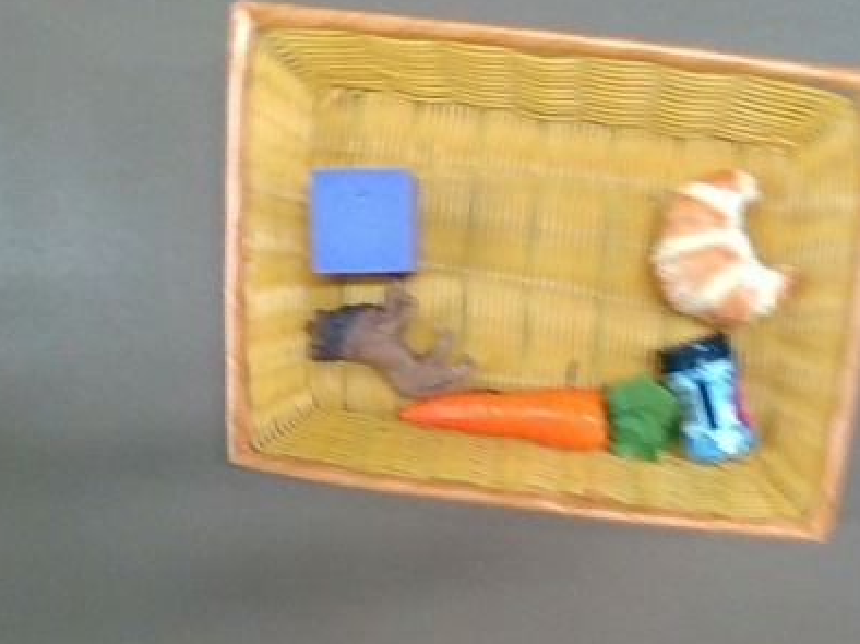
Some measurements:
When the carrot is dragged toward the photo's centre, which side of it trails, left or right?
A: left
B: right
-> B: right
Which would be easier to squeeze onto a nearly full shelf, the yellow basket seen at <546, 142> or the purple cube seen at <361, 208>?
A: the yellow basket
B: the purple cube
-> B: the purple cube
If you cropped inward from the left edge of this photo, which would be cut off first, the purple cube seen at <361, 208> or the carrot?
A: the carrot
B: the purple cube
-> B: the purple cube
